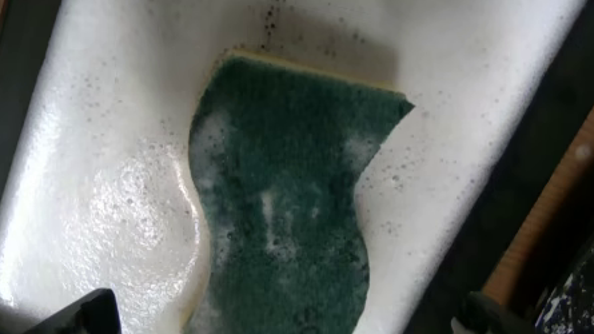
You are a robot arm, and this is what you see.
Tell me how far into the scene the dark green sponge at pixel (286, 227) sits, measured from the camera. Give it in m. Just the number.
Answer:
0.163
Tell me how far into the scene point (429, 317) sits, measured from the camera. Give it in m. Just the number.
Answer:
0.197
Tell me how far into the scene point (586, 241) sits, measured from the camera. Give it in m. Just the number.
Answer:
0.219
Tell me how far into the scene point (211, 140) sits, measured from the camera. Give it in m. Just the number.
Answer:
0.152
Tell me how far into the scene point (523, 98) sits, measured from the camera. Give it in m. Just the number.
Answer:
0.183
